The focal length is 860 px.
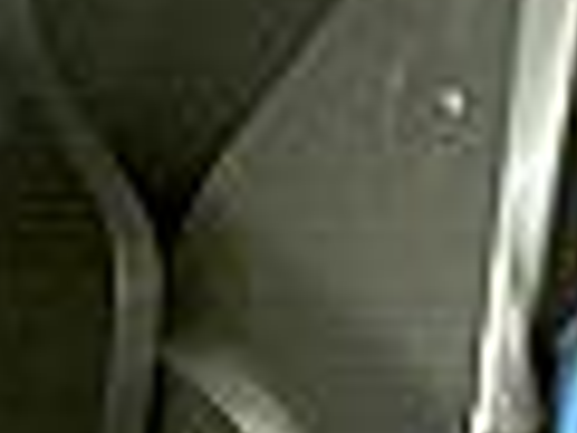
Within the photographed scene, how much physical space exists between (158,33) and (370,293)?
0.135m

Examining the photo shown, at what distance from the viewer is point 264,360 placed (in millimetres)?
157

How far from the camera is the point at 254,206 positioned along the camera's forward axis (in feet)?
0.538

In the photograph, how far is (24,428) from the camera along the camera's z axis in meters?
0.159

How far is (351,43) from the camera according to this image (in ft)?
0.530

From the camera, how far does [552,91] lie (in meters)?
0.146

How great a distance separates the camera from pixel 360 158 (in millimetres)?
155

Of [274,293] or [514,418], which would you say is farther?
[274,293]

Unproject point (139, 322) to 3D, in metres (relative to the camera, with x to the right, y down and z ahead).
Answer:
(-0.027, 0.019, 0.156)

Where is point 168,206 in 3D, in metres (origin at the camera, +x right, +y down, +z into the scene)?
(-0.036, -0.003, 0.256)

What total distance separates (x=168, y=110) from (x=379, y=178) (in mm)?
118

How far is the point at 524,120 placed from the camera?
145 mm

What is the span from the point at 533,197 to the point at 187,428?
72 millimetres

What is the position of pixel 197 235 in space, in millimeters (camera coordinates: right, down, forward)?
(-18, 4, 171)

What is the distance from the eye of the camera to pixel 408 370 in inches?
5.58

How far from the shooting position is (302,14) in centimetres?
30.0

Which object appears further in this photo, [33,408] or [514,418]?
[33,408]

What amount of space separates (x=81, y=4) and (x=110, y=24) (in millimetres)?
10

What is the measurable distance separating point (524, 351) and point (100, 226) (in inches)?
2.93
